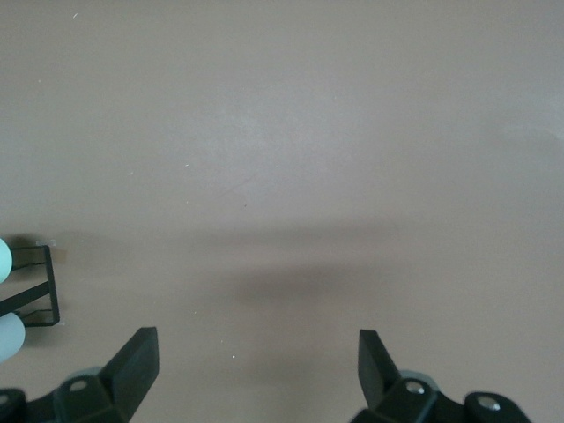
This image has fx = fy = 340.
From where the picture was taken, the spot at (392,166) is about 55 cm away.
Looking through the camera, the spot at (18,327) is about 48 cm away.
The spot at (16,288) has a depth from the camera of 55 cm.
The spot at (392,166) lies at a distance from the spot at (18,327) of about 60 cm.
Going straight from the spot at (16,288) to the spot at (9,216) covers 12 cm.
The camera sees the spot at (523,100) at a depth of 54 cm.
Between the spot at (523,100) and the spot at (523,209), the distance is 18 cm.
